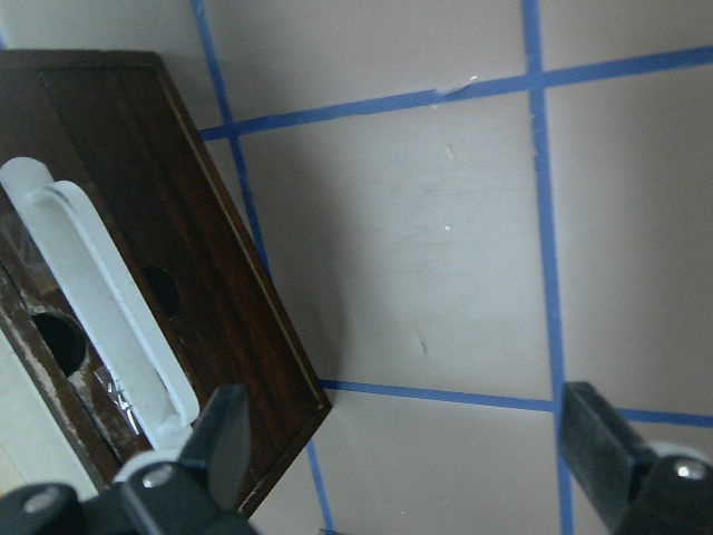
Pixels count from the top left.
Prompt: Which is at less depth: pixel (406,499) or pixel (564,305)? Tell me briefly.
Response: Pixel (564,305) sits closer.

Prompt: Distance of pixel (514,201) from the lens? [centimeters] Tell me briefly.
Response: Roughly 35.1 centimetres from the viewpoint.

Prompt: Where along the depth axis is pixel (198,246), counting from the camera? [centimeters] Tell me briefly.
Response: Estimated at 39.8 centimetres.

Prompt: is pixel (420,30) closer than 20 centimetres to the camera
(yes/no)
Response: No

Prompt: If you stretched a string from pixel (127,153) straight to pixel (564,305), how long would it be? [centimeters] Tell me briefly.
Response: Around 32.4 centimetres.

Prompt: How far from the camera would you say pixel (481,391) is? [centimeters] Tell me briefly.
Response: Approximately 41.7 centimetres.

